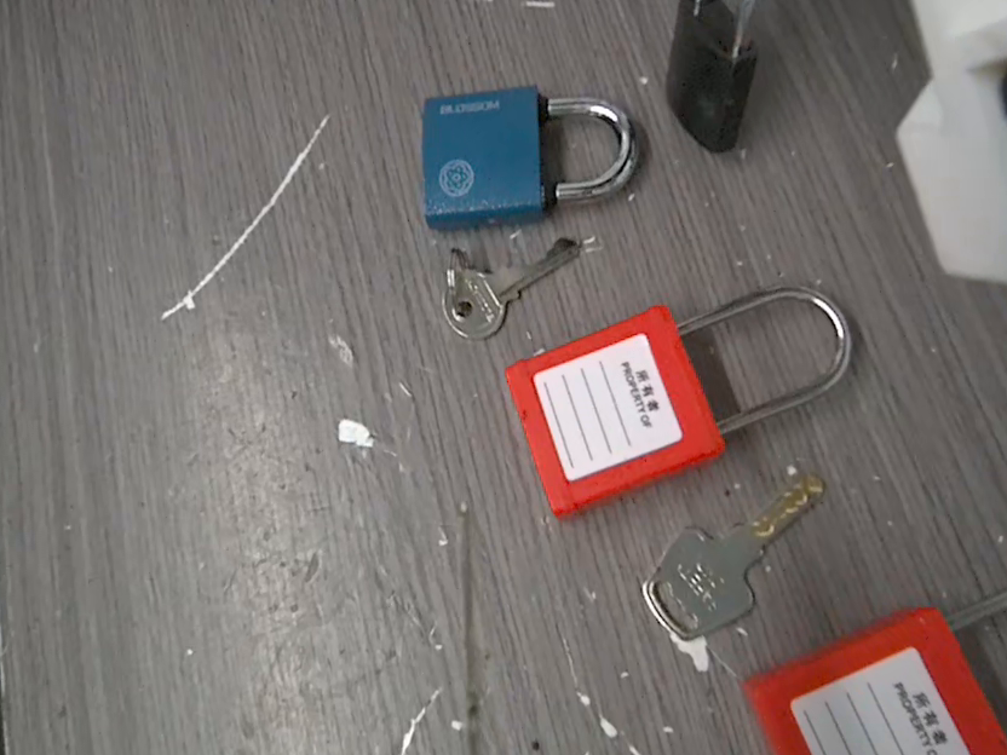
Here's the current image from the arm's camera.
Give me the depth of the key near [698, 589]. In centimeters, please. 20.7 cm
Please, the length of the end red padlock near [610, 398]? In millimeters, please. 92 mm
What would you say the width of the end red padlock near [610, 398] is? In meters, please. 0.038 m
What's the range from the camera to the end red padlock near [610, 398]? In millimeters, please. 204 mm
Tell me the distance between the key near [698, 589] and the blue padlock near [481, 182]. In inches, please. 4.7 in
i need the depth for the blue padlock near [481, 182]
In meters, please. 0.232 m
